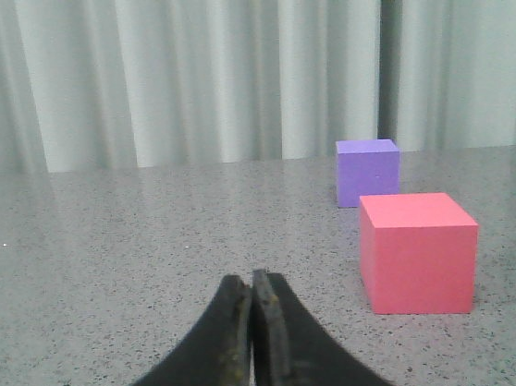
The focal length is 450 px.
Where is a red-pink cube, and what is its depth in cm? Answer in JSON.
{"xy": [419, 237], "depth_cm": 27.3}
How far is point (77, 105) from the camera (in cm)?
70.3
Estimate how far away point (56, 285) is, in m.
0.359
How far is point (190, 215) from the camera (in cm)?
49.2
